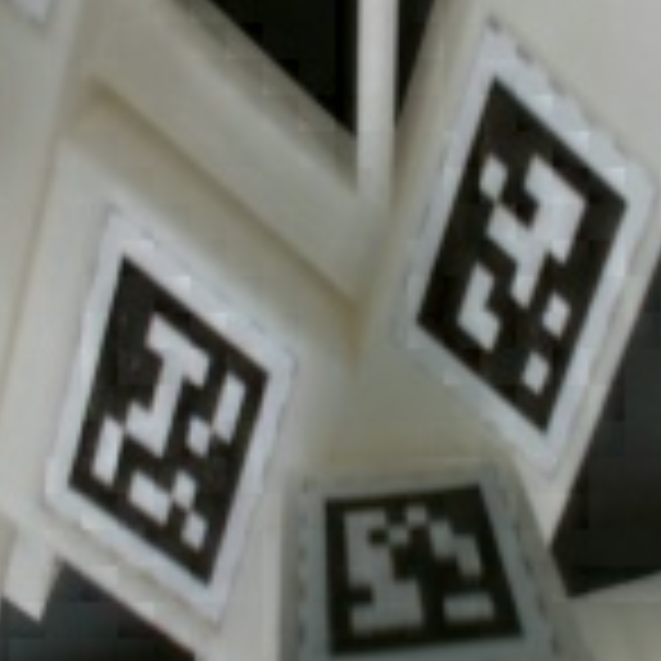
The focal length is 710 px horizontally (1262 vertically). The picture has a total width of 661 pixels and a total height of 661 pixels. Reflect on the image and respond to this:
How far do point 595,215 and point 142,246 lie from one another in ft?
0.210

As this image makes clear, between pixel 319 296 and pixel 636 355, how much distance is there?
0.401ft

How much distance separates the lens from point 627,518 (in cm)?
20.3

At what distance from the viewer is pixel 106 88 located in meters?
0.107

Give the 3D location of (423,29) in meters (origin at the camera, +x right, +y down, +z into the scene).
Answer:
(0.023, -0.043, 0.180)

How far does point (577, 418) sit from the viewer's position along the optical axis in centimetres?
10.4

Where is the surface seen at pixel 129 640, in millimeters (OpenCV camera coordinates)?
(-59, 51, 213)

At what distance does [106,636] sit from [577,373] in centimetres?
15.6

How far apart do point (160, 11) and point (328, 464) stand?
4.4 centimetres

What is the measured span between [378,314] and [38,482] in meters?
0.052

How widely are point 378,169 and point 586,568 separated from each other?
131mm

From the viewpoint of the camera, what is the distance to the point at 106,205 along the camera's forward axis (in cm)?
10.3

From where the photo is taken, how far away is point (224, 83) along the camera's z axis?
0.106 m

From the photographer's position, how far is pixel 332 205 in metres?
0.108

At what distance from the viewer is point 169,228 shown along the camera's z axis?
10.3 cm

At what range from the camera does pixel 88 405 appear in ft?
0.351

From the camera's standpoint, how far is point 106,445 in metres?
0.108

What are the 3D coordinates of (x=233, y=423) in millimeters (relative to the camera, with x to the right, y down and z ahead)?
(-14, 8, 107)
